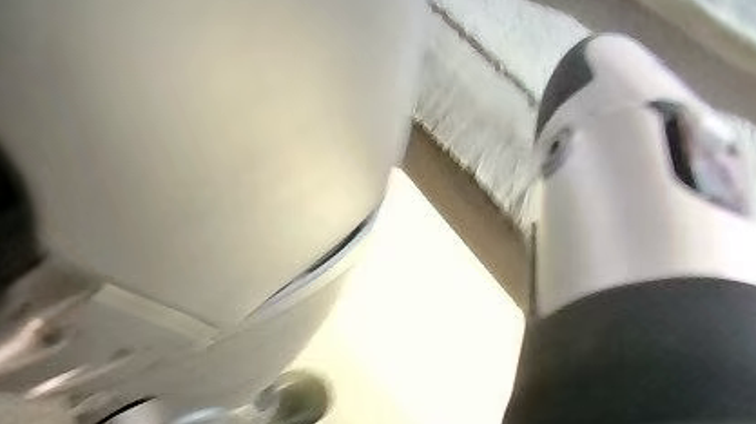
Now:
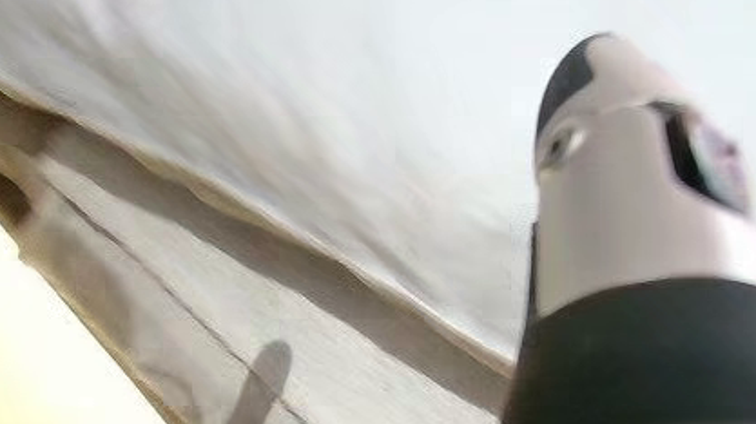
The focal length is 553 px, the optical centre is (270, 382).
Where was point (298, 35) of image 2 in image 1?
out of view
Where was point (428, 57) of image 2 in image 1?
out of view
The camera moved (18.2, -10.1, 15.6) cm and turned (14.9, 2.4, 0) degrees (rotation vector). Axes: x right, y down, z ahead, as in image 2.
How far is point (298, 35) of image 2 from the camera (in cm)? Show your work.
Same point in image 1: out of view, so can't triangulate
Depth ≈ 19.3 cm
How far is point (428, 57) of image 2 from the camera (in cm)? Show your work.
Same point in image 1: out of view, so can't triangulate
Depth ≈ 18.6 cm
